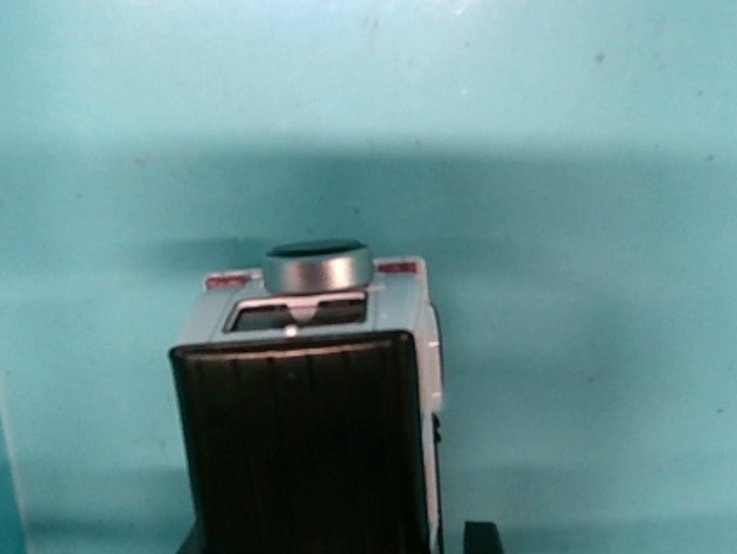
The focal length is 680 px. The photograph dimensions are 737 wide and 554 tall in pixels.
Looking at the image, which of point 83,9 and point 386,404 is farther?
point 83,9

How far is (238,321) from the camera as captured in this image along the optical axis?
0.13 metres

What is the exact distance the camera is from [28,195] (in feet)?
0.52

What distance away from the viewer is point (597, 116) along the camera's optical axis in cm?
15.6

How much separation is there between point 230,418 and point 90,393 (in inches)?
2.62

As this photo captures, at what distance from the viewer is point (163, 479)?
0.18 metres

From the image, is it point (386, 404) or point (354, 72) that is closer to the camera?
point (386, 404)

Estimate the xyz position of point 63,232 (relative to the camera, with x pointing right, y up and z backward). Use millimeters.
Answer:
(-71, 10, -160)

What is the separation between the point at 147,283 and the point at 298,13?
71 millimetres

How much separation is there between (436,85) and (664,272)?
0.07 metres

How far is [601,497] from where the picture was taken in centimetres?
18.4

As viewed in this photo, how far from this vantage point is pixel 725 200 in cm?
16.2

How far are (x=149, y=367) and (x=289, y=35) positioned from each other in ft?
0.28

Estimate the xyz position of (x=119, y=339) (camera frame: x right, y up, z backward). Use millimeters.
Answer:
(-61, -15, -168)

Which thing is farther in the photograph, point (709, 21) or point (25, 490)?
point (25, 490)

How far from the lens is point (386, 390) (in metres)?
0.12

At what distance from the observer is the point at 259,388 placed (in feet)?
0.40

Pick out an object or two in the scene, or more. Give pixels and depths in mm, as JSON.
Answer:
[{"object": "white jeep toy", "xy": [314, 500], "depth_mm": 125}]
